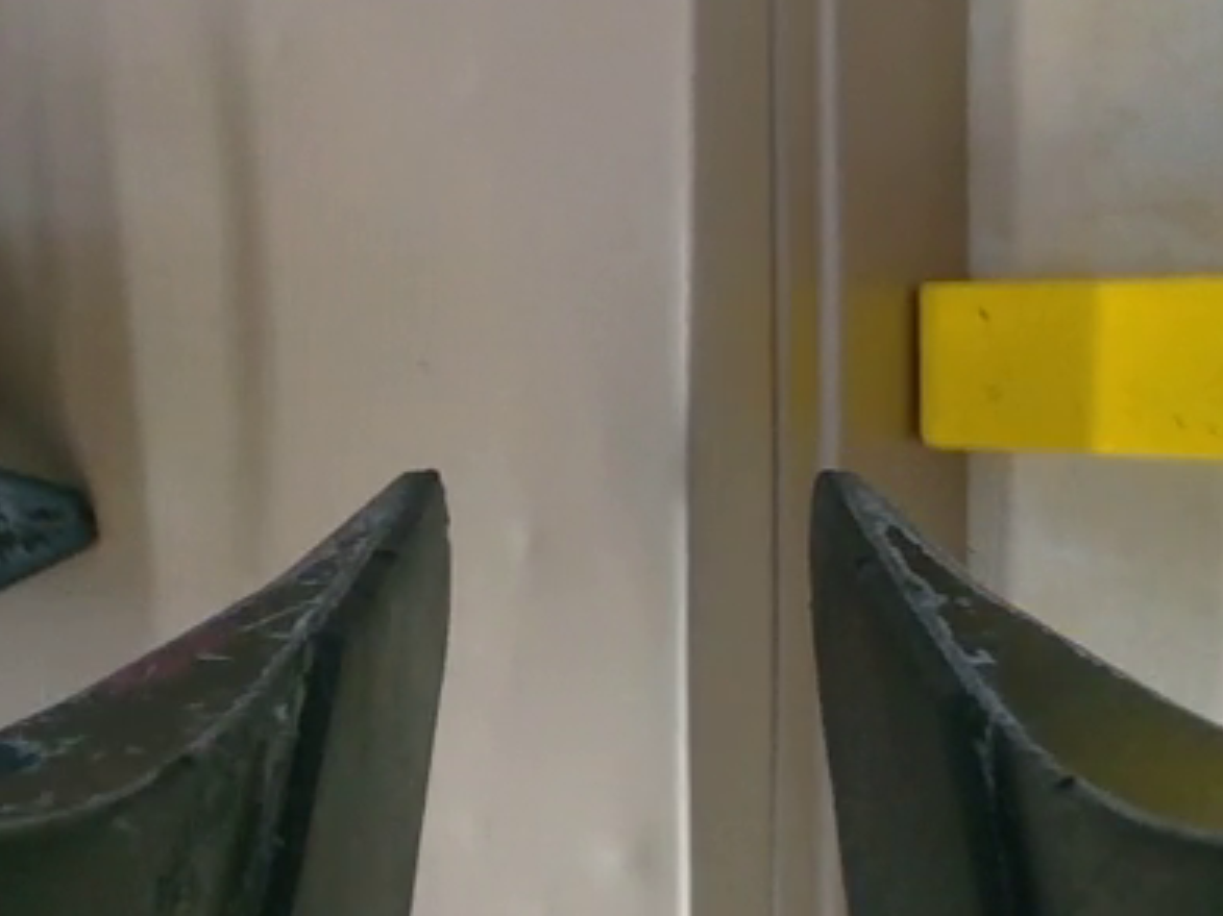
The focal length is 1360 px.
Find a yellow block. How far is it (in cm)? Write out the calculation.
Location: (1158, 364)
Edges: (1115, 282), (1115, 454)
Size in the image = 454 − 282 = 172 px
Actual size ≈ 2.4 cm
Depth = focal length × actual size / size in the image = 1360 × 2.4 / 172 = 19.0 cm
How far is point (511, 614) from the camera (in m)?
0.196
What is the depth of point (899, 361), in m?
0.206
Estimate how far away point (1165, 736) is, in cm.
8.0
